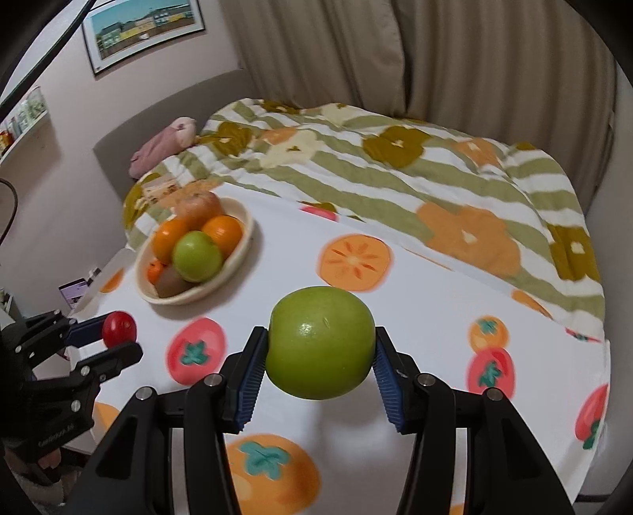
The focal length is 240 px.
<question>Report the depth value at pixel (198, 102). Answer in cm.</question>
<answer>103.5 cm</answer>
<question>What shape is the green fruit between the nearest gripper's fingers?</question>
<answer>It is round, like a slightly squashed ball.</answer>
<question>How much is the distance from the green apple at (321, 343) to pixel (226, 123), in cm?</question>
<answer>133.9 cm</answer>
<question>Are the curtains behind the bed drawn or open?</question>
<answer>The curtains are drawn closed.</answer>
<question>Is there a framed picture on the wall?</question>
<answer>Yes, there is.</answer>
